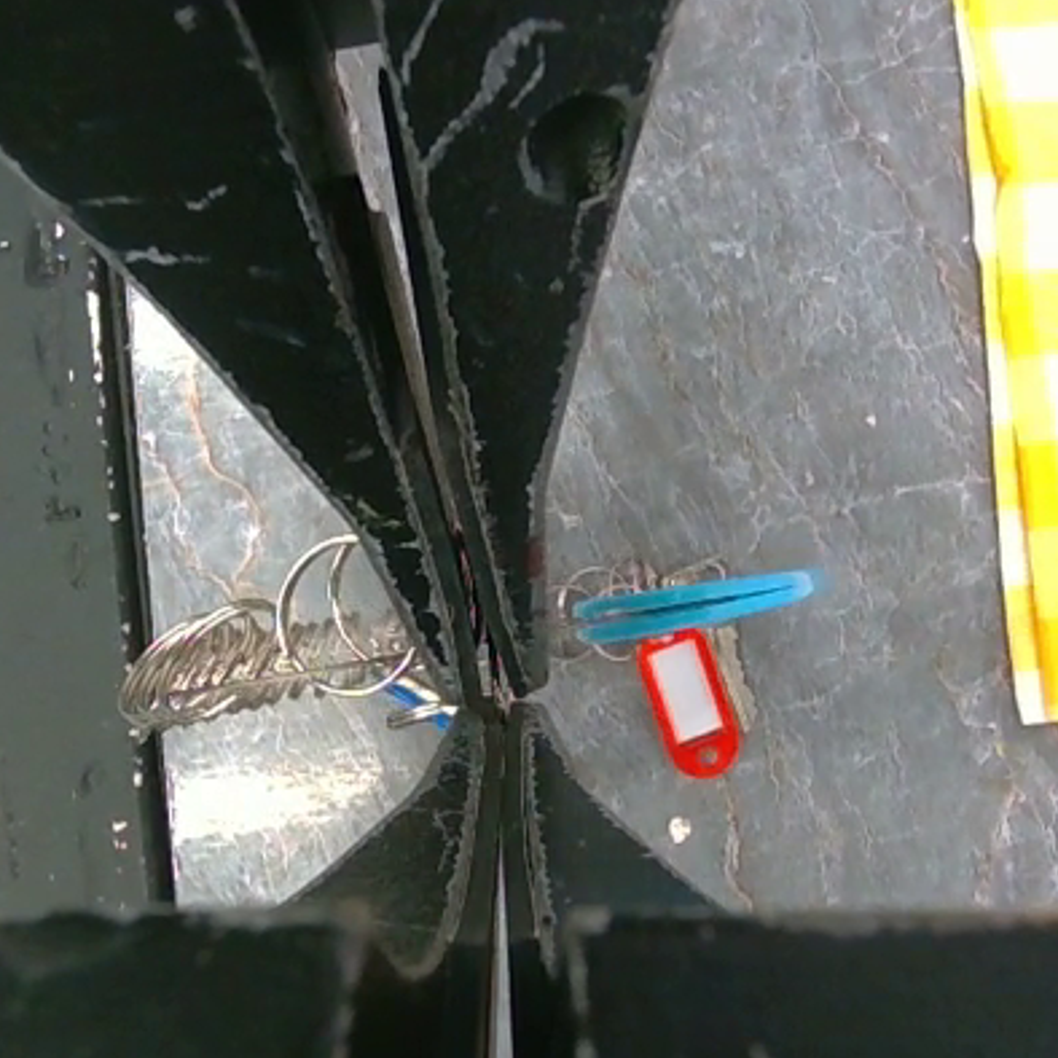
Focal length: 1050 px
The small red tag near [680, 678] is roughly 0.9 in across.
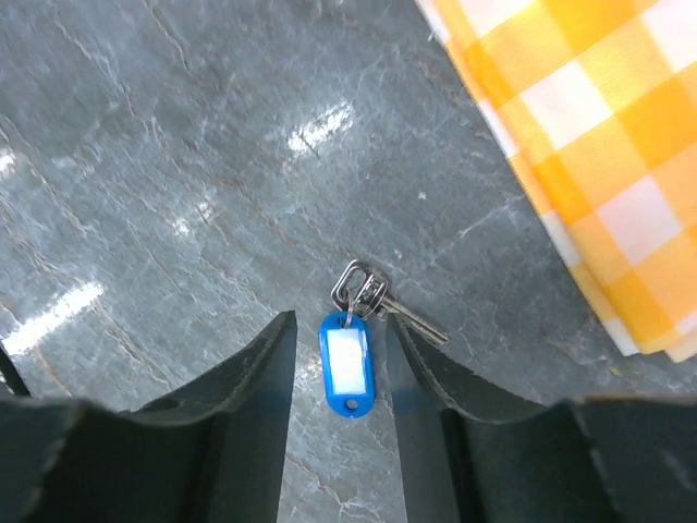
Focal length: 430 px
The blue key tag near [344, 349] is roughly 0.8 in across.
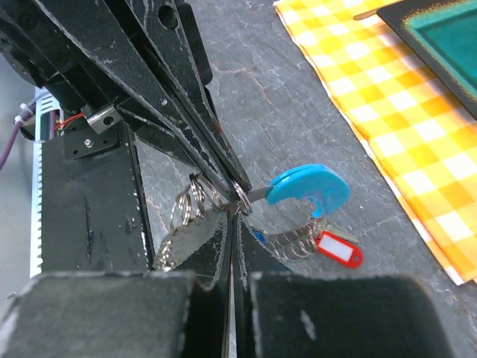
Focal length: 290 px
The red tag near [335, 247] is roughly 0.8 in across.
